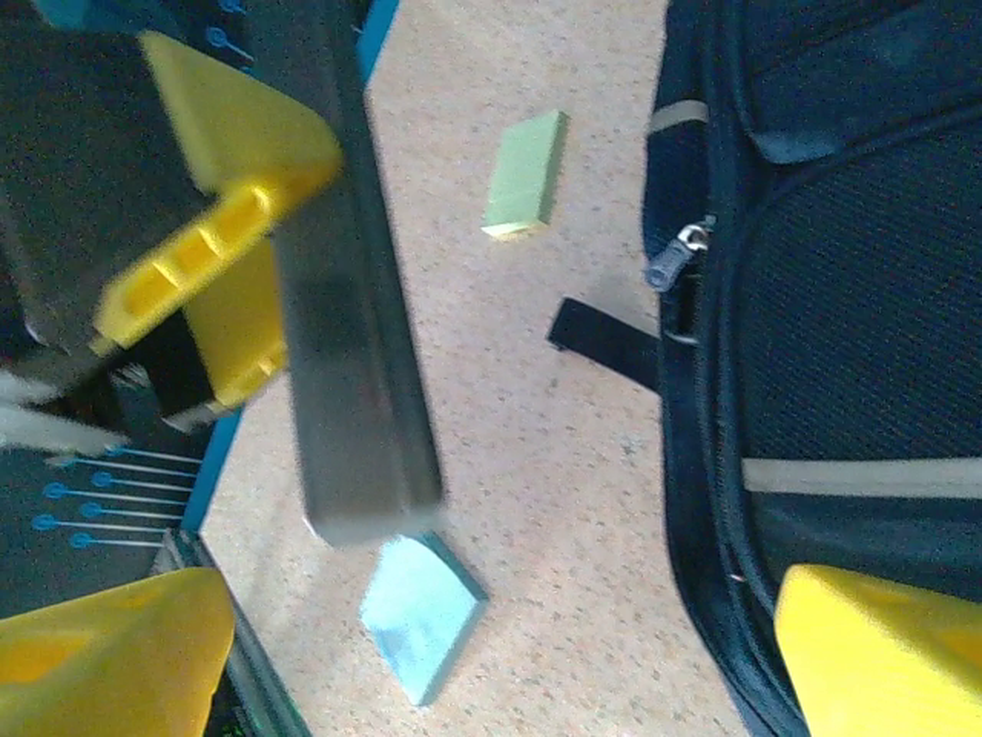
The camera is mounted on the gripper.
Give the true size of the pale-green block @ x=525, y=172 along its longest axis. (Unit: mm) Just the number.
Answer: 84
What's the range from the camera to the pale-green block @ x=525, y=172 in mm? Just the number.
Answer: 395
